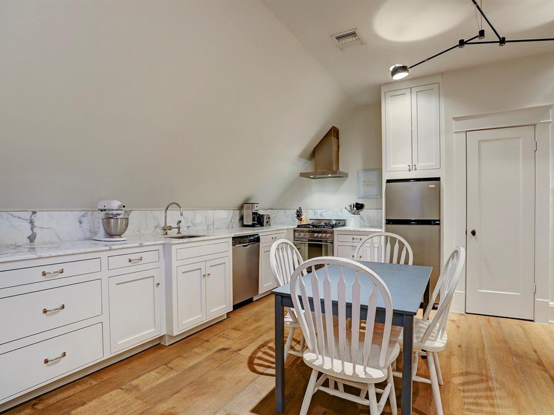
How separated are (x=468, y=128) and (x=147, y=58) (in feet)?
11.0

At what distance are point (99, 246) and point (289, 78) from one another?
2434 millimetres

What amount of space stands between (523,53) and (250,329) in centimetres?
390

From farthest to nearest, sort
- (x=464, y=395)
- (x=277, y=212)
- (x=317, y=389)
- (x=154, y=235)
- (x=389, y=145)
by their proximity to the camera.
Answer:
(x=277, y=212) > (x=389, y=145) > (x=154, y=235) > (x=464, y=395) > (x=317, y=389)

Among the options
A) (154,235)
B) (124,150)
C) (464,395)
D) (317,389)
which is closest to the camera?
(317,389)

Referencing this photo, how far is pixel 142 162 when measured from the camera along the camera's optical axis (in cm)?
277

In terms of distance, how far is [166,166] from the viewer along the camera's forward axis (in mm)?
3026

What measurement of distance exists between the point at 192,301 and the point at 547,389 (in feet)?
8.93

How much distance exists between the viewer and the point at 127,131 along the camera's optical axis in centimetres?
246

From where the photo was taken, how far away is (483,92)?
133 inches

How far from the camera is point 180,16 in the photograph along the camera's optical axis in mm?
2085

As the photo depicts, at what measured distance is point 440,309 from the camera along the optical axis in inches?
62.2

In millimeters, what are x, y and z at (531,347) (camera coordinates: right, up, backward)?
(2170, -1199, -2611)

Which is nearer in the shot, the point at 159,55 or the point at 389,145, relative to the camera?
the point at 159,55

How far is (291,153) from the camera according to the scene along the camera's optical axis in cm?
445

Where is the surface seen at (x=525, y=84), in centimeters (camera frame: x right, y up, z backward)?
(258, 129, -319)

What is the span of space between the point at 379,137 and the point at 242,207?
7.57 feet

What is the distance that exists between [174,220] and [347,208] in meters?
2.58

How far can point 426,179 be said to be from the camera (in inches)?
141

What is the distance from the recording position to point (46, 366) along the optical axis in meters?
1.89

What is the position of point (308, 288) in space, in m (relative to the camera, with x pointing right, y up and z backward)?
(0.18, -0.47, -1.77)

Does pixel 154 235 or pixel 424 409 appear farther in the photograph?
pixel 154 235

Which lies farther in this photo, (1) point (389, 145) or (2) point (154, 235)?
(1) point (389, 145)
